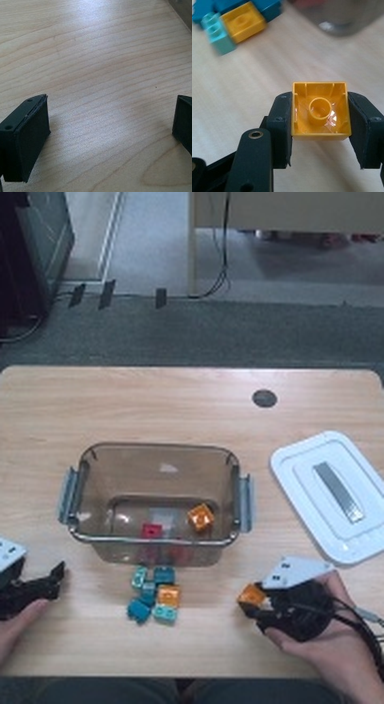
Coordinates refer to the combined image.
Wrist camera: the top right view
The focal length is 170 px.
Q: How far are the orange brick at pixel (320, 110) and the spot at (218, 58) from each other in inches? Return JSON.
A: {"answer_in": 4.8}
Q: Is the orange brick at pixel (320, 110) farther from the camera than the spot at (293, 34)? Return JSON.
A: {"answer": false}
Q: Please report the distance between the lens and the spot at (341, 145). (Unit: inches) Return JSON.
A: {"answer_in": 4.8}
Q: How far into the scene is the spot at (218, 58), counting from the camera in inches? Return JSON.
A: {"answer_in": 6.8}
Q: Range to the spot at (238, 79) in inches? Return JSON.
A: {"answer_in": 6.3}
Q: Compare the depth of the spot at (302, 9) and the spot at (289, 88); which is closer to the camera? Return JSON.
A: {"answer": "spot at (289, 88)"}
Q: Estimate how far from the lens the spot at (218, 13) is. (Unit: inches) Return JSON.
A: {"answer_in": 6.9}
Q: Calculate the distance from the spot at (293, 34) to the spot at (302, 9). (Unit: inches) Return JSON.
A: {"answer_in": 1.3}
